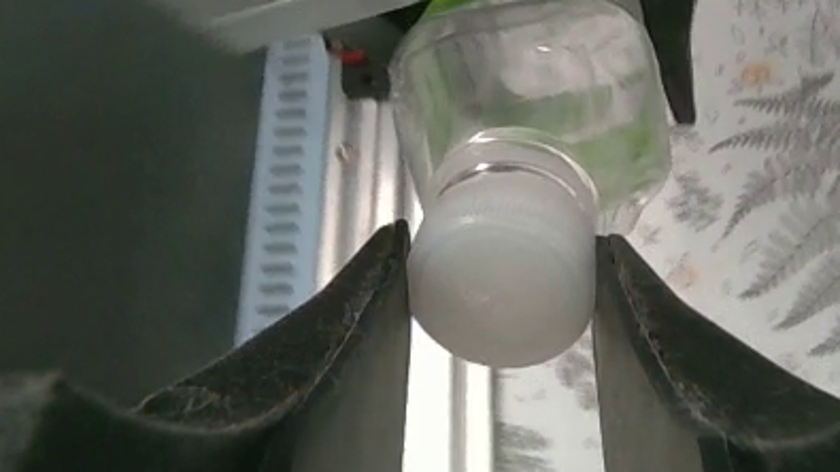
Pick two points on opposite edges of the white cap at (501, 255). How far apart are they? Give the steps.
Physical span ≈ 3.4 cm
Edge pixels: (501, 173), (501, 366)
Span in the image = 366 - 173 = 193 px
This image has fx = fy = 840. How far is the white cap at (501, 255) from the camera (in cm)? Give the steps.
Distance from the camera = focal length · physical span / span in the image = 840 · 3.4 / 193 = 14.8 cm
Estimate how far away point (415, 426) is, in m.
0.388
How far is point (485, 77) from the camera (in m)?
0.178
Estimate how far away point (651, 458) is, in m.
0.086
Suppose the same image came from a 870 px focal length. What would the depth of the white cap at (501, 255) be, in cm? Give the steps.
Distance from the camera = focal length · physical span / span in the image = 870 · 3.4 / 193 = 15.3 cm
